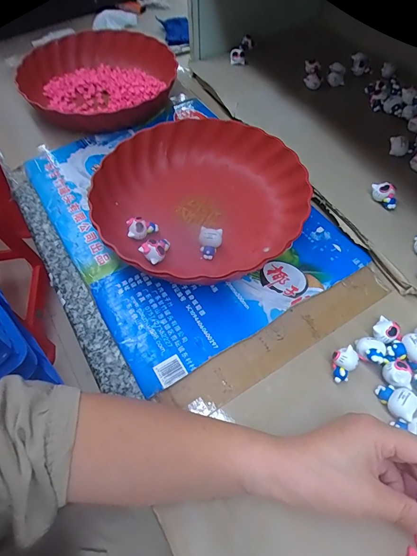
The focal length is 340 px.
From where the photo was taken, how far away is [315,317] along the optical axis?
360mm

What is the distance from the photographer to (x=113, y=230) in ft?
1.35

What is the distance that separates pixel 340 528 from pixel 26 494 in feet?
0.75

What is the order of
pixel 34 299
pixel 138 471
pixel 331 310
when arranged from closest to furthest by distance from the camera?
pixel 138 471
pixel 331 310
pixel 34 299

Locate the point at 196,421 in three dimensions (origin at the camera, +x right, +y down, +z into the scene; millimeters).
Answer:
(-9, 112, 270)

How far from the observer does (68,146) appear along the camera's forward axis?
1.668 feet

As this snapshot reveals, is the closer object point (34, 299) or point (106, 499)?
point (106, 499)

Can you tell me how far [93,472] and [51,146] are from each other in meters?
0.48

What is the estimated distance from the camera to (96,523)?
38.2 cm

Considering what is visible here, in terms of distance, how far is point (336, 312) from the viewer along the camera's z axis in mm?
364

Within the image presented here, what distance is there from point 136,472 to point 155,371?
95 mm

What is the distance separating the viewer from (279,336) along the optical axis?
0.35m

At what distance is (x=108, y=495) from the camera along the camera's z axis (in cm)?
25.5

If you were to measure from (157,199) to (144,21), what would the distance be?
1.899 feet

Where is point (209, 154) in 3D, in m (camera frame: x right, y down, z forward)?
(0.001, -0.173, 0.479)

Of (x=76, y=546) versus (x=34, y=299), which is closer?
(x=76, y=546)

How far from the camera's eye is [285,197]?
0.42 meters

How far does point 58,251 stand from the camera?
42.2cm

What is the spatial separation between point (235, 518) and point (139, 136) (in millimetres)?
425

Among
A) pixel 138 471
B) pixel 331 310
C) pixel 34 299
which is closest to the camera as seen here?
pixel 138 471

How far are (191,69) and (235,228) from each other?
0.38m

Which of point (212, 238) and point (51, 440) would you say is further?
point (212, 238)

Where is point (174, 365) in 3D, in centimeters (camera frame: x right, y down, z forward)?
(-3.3, 8.4, 32.9)
